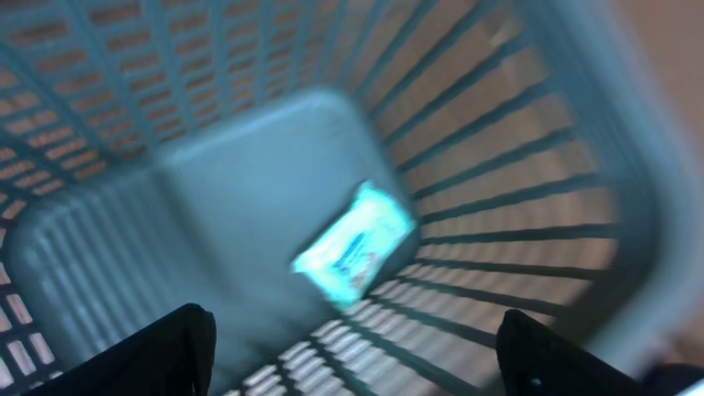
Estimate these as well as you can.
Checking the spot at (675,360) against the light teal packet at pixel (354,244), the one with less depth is the light teal packet at pixel (354,244).
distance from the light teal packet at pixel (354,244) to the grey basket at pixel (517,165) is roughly 17.5 cm
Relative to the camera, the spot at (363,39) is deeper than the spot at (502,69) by 8.0 cm.
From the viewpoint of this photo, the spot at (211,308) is 34.1 cm away.
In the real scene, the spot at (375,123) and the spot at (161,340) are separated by 35.4 cm, point to point.
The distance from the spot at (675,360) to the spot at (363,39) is 64.8 cm.
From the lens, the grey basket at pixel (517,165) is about 27.4 cm away.
